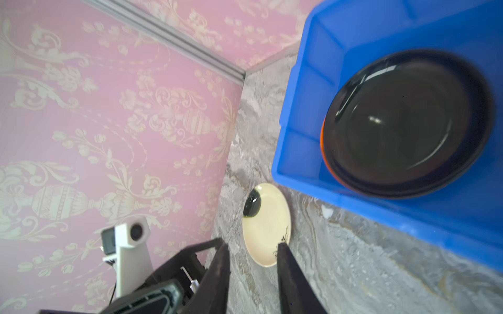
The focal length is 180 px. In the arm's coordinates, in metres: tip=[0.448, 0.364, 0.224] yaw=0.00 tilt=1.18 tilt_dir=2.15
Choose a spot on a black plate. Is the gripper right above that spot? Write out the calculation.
Black plate: pixel (408, 122)
Going straight down, the gripper lands at: (393, 246)
Gap right in the image: about 0.056 m
Gap up in the image: about 0.119 m
Image right, in the arm's axes = (cos(yaw), sin(yaw)) = (cos(0.00), sin(0.00)) = (1.000, 0.000)
Image up, in the arm's axes = (-sin(yaw), cos(yaw)) = (0.000, 1.000)
Move = gap right * image right + gap up * image up = 0.056 * (1.000, 0.000) + 0.119 * (0.000, 1.000) = (0.056, 0.119) m
New position = tip + move = (0.448, 0.364) + (0.056, 0.119) = (0.504, 0.483) m
Distance to move = sqrt(0.056^2 + 0.119^2) = 0.132 m
Lined up (within 0.02 m)? 0.132 >= 0.02, so no
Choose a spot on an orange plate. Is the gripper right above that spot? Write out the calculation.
Orange plate: pixel (322, 139)
Going straight down, the gripper lands at: (393, 246)
Gap right in the image: about -0.043 m
Gap up in the image: about 0.139 m
Image right, in the arm's axes = (cos(yaw), sin(yaw)) = (cos(0.00), sin(0.00)) = (1.000, 0.000)
Image up, in the arm's axes = (-sin(yaw), cos(yaw)) = (0.000, 1.000)
Move = gap right * image right + gap up * image up = -0.043 * (1.000, 0.000) + 0.139 * (0.000, 1.000) = (-0.043, 0.139) m
New position = tip + move = (0.448, 0.364) + (-0.043, 0.139) = (0.405, 0.503) m
Distance to move = sqrt((-0.043)^2 + 0.139^2) = 0.145 m
Lined up (within 0.02 m)? 0.145 >= 0.02, so no
